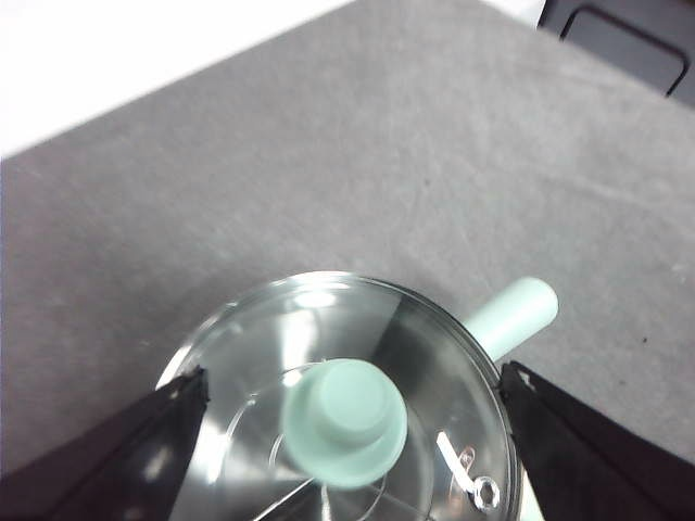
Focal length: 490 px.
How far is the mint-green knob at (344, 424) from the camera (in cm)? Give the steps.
True size ≈ 4.6 cm
Edge pixels: (344, 359), (344, 487)
Size in pixels = 487 - 359 = 128 px
Distance from the camera = focal length * true size / size in pixels = 490 * 4.6 / 128 = 17.6 cm
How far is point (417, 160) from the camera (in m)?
0.520
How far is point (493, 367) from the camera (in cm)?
23.2
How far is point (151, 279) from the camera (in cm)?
39.9
